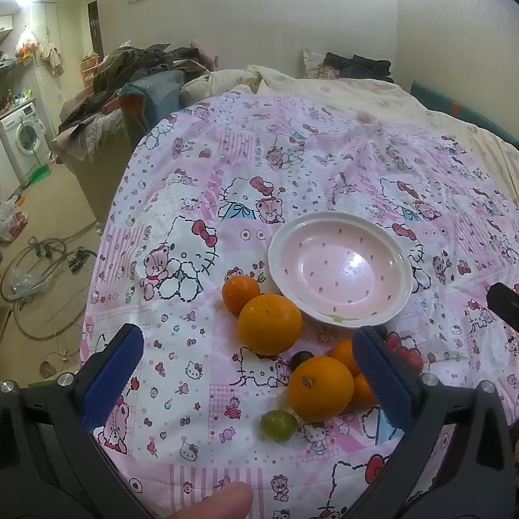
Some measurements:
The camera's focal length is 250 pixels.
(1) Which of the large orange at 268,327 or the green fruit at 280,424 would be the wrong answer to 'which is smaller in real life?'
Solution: the large orange
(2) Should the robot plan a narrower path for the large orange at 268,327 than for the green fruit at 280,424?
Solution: no
